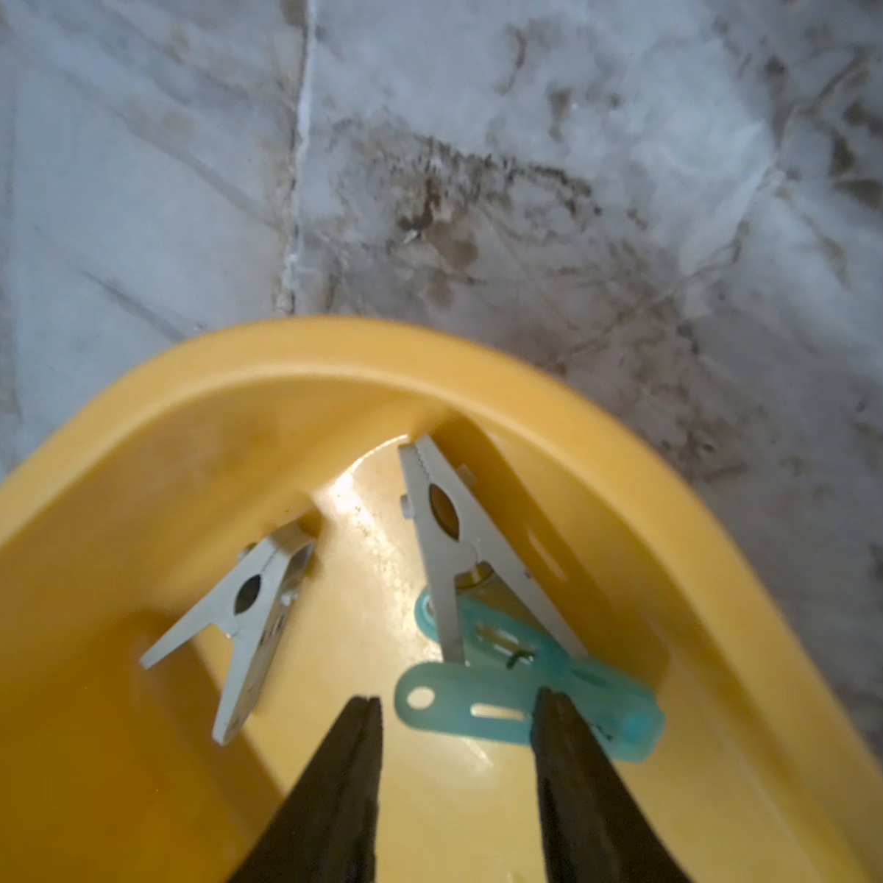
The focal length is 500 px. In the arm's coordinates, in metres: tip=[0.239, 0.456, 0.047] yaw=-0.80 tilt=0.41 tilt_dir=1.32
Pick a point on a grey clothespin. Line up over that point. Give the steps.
Grey clothespin: pixel (455, 551)
Spot straight below the gripper: (477, 679)
Error right in the image ≈ -0.005 m
Error up in the image ≈ 0.026 m
Image right, in the arm's axes = (cos(yaw), sin(yaw)) = (cos(-0.80), sin(-0.80)) = (0.697, -0.717)
Image up, in the arm's axes = (-sin(yaw), cos(yaw)) = (0.717, 0.697)
Move = error right × image right + error up × image up = -0.005 × (0.697, -0.717) + 0.026 × (0.717, 0.697) = (0.015, 0.022) m
Target = tip + move = (0.239, 0.456) + (0.015, 0.022) = (0.254, 0.478) m
Distance to move = √(0.015² + 0.022²) = 0.027 m
Lined up already (within 0.02 m)? 0.027 ≥ 0.02, so no
